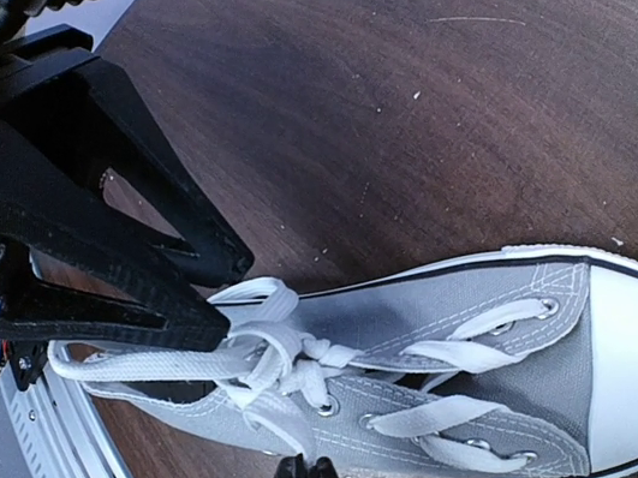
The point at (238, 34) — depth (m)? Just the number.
0.272
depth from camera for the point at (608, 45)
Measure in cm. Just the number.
16.0
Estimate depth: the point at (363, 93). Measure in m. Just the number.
0.213
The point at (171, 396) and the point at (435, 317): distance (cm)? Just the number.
9.8
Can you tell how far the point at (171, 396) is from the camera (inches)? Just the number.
5.2
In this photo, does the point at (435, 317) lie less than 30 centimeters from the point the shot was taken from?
yes
